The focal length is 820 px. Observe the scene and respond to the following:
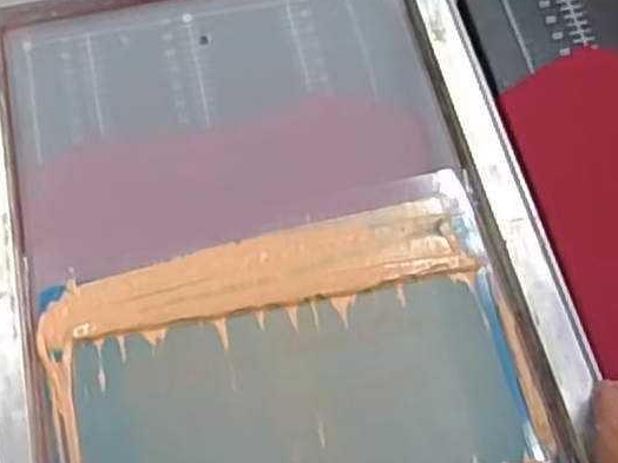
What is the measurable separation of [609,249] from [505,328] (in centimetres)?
12.6

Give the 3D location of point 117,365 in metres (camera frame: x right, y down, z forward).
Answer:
(-0.155, 0.109, 0.644)

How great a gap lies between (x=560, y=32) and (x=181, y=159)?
15.14 inches

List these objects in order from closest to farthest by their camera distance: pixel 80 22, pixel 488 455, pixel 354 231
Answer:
pixel 488 455 → pixel 354 231 → pixel 80 22

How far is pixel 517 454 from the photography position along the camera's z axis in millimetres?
612

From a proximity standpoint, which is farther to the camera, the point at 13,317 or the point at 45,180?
the point at 45,180

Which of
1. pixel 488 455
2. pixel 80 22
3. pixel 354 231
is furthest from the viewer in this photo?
pixel 80 22

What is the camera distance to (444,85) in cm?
75.4

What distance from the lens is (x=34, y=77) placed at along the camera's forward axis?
786 mm

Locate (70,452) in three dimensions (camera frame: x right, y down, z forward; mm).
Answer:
(-184, 171, 606)

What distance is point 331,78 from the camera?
0.785 meters

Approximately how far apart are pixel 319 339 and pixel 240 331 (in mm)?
65

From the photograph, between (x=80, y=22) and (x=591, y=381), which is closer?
(x=591, y=381)

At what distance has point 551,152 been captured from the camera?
0.751 metres

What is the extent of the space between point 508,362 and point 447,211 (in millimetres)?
141

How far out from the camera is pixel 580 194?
2.397 ft

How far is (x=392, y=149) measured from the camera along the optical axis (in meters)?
0.745

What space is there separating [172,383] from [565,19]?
1.686 feet

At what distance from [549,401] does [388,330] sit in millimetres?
134

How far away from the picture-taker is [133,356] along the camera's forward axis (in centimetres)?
64.8

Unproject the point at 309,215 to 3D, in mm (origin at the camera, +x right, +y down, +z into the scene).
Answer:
(-1, -12, 717)

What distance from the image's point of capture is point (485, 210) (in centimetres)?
70.1
